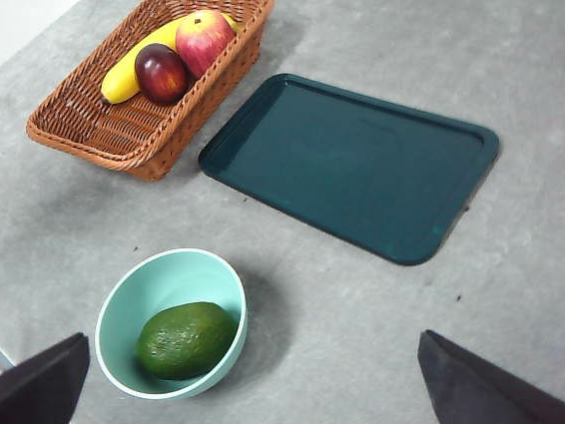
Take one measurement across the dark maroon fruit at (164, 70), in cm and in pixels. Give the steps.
True size ≈ 6.0 cm
Opposite edges: (142, 93), (178, 57)
Size in the image = √((178 - 142)² + (93 - 57)²) = 51 px
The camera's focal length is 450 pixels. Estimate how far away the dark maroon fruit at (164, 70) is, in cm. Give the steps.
Depth = focal length · true size / size in the image = 450 · 6.0 / 51 = 52.9 cm
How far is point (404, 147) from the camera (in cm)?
43.5
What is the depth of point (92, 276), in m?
0.454
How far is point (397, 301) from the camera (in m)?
0.359
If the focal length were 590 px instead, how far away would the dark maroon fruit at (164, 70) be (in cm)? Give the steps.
Depth = focal length · true size / size in the image = 590 · 6.0 / 51 = 69.4 cm
